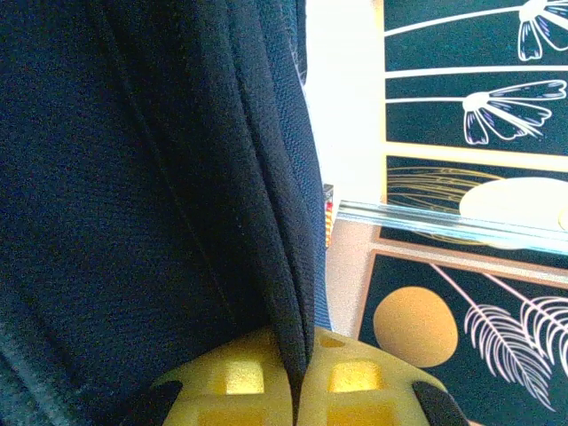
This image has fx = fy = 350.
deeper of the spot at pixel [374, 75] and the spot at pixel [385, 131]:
the spot at pixel [385, 131]
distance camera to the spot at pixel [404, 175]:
76 centimetres
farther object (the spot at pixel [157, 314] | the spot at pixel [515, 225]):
the spot at pixel [515, 225]
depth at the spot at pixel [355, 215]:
92 centimetres
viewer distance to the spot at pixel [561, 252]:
77 centimetres
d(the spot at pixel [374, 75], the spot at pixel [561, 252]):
61 centimetres
